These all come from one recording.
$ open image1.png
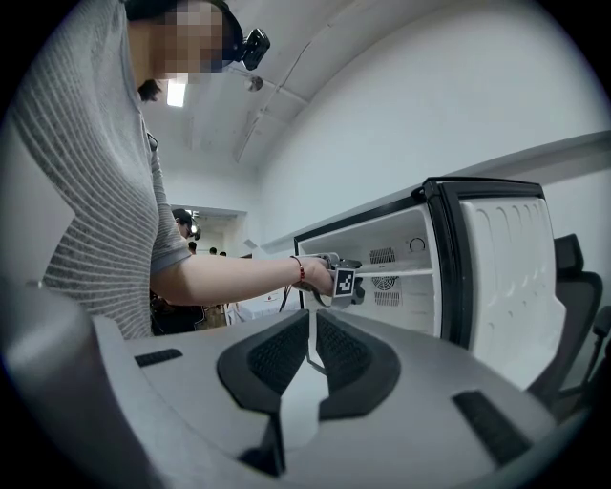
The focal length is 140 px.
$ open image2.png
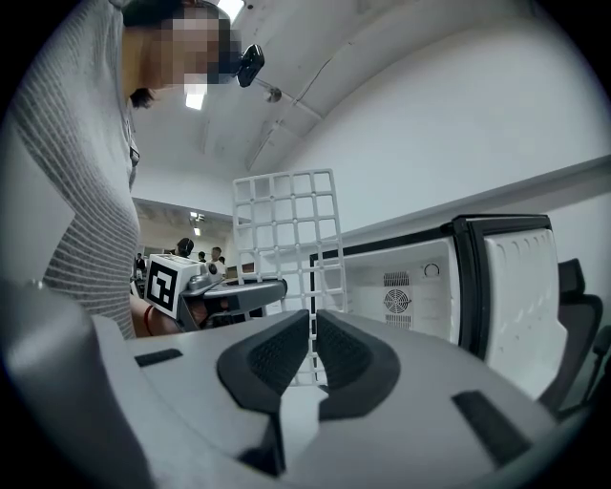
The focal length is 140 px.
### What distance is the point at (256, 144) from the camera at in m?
2.04 meters

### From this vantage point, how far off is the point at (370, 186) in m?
1.00 meters

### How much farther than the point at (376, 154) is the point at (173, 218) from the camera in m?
2.69 meters

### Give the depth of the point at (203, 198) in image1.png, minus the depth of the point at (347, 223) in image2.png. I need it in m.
0.80 meters

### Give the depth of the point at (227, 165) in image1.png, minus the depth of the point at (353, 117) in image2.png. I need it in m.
1.05 meters

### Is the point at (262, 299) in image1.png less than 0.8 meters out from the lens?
no

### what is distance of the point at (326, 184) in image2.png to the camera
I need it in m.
1.36 meters

